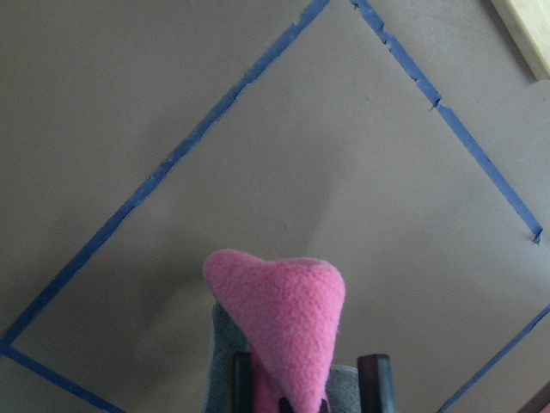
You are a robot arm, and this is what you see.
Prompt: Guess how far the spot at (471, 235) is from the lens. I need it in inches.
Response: 15

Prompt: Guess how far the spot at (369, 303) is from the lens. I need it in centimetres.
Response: 38

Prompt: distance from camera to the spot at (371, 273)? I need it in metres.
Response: 0.37

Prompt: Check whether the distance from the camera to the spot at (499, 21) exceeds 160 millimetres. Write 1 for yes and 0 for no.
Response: 1

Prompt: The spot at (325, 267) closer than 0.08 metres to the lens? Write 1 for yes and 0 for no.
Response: 0

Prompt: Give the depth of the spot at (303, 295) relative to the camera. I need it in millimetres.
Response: 159

